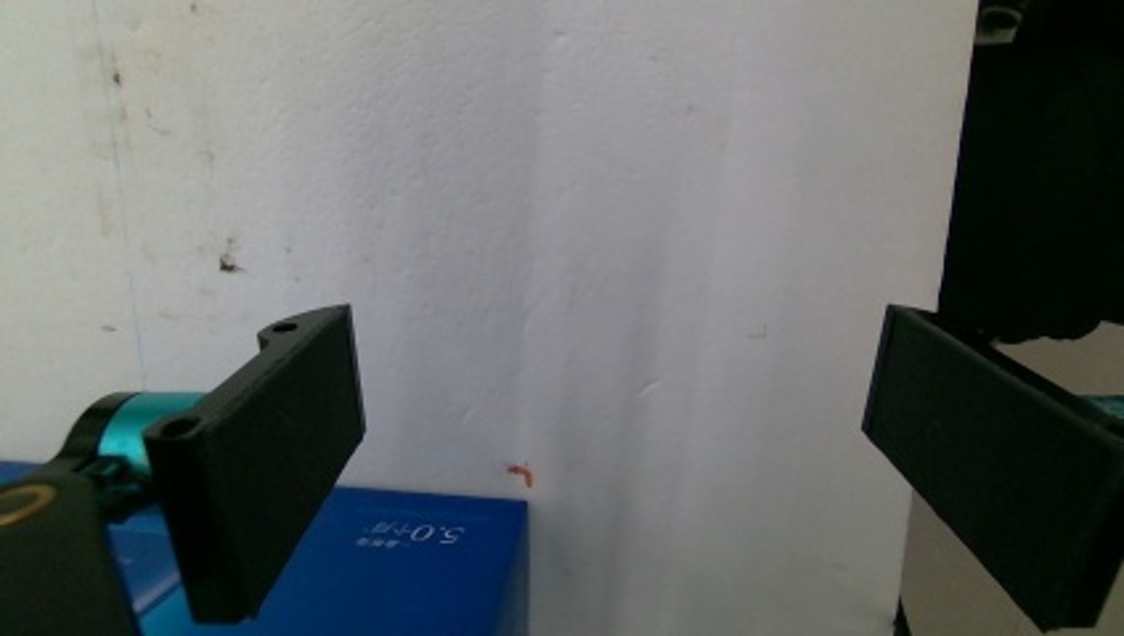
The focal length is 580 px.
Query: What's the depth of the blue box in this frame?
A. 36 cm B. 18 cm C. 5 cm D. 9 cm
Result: B.
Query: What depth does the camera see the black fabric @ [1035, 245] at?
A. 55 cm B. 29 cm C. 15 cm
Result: B.
